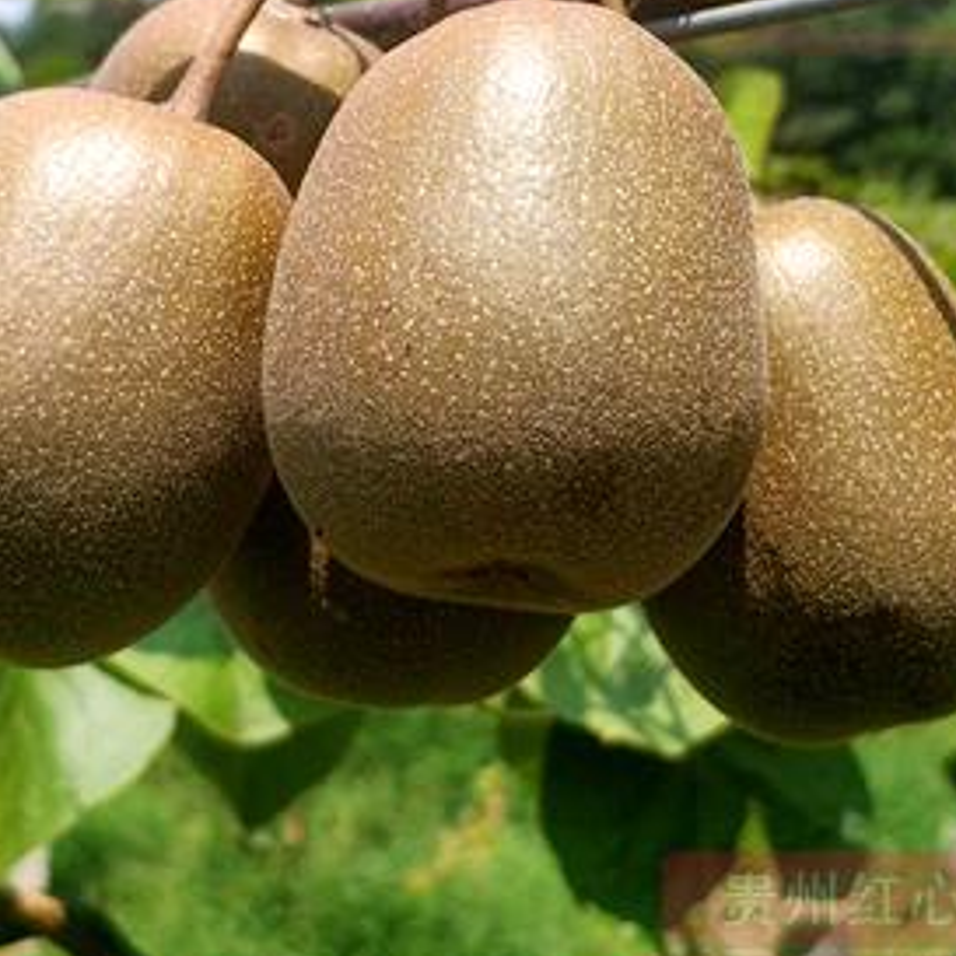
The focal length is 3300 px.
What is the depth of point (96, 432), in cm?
35.4
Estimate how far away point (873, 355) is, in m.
0.373
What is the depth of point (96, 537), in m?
0.355
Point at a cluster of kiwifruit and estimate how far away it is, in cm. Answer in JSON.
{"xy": [418, 376], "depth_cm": 33.9}
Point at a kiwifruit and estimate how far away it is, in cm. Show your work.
Location: (523, 320)
Edge pixels: (495, 600), (544, 5)
Size in the image = sqrt((544 - 495)^2 + (600 - 5)^2) = 597 px
Actual size: about 6.2 cm
Depth = focal length * actual size / size in the image = 3300 * 6.2 / 597 = 34.3 cm
